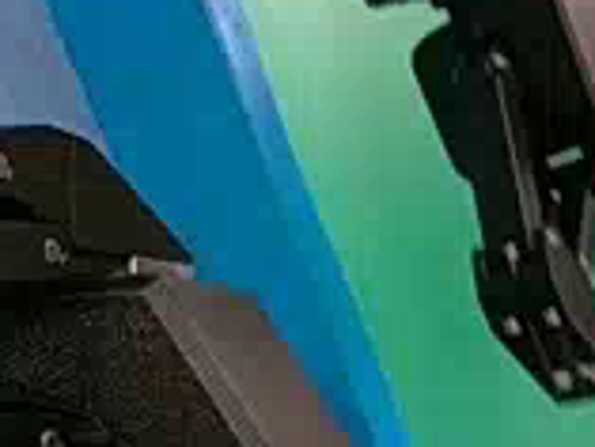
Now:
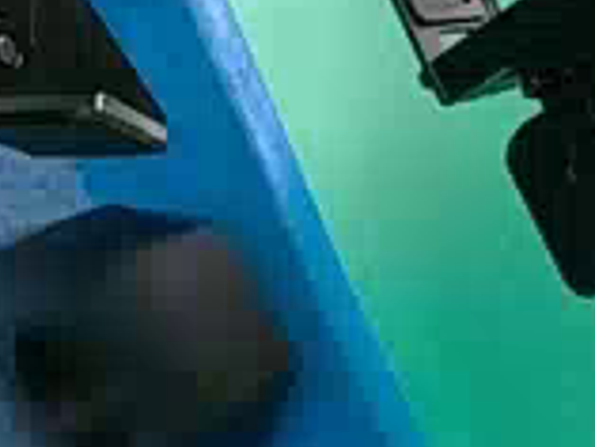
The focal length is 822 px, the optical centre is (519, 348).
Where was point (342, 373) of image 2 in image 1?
[284, 237]
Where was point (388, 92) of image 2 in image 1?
out of view
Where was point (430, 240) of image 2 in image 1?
[391, 130]
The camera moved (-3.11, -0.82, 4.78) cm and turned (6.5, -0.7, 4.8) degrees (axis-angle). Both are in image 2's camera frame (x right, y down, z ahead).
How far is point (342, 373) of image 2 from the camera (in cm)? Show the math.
Match in image 1: (284, 237)
Lens distortion: small
Without the rotation = (284, 237) rotated by (-6.5, 0.7, -4.8) degrees = (292, 350)
Parallax in x = 292 - 342 = -50 px
Pixels from centre = 292 - 519 = -227 px
Depth = (focal length · move right - pixels from centre · move ahead) / parallax = (822 · (-3.11) - (-227) · 4.78) / (-50) = (-2556.42 - (-1085.06)) / (-50) = -1471.36 / (-50) = 29.4 cm
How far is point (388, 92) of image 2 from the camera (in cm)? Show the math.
Match in image 1: out of view, so can't triangulate
Depth ≈ 50.0 cm
